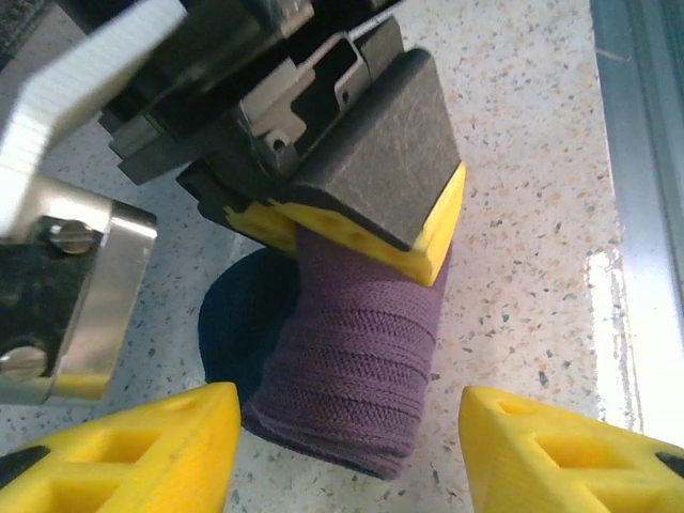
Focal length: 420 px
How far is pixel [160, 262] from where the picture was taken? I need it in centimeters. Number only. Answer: 20.0
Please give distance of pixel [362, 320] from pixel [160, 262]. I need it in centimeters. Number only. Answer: 12.7
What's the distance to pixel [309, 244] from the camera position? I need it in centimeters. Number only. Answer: 12.4
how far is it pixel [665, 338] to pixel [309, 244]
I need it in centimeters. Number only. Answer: 13.0
